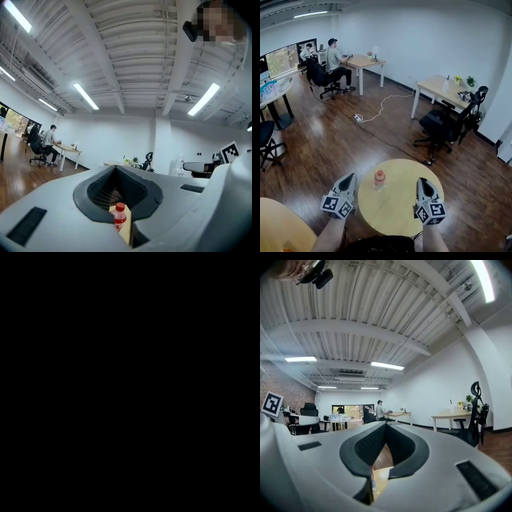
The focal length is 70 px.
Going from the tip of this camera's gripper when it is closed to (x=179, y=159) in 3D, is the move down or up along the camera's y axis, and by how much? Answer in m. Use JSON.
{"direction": "down", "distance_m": 0.842}

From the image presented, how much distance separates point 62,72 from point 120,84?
6.298 feet

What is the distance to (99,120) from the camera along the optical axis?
321.0 cm

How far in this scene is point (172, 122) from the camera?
2.519 meters

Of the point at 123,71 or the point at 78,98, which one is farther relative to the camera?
the point at 78,98

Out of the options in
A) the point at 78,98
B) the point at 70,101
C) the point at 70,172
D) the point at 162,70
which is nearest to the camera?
the point at 162,70

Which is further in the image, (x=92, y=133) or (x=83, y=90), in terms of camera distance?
(x=92, y=133)

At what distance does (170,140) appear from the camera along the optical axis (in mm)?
2316

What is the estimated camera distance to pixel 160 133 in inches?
96.27

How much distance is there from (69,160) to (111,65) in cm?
408.1

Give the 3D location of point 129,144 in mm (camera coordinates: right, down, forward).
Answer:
(123, 675, 2693)

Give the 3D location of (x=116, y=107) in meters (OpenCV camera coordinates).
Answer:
(-0.376, -0.805, 3.076)

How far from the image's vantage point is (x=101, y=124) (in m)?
3.131

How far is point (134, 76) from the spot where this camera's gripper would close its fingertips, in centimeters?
207.8

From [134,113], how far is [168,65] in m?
1.964

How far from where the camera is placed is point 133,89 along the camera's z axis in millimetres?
2098

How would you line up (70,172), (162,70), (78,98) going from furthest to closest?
(78,98) → (70,172) → (162,70)

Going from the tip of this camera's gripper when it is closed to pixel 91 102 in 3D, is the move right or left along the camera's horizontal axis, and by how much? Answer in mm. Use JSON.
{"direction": "left", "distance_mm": 983}

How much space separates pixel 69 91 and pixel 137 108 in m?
2.635

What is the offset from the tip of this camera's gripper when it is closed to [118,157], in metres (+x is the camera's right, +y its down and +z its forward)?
(-0.234, 1.090, 2.481)

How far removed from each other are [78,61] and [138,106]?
92.20 inches

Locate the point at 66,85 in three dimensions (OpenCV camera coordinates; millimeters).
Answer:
(-1920, -1364, 1799)

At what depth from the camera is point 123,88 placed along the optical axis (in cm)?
211.5

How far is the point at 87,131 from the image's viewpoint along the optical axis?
10.289 feet

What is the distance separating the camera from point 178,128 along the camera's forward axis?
7.934ft

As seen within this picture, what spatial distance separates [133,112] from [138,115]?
242 mm

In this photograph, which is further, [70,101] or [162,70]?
[70,101]
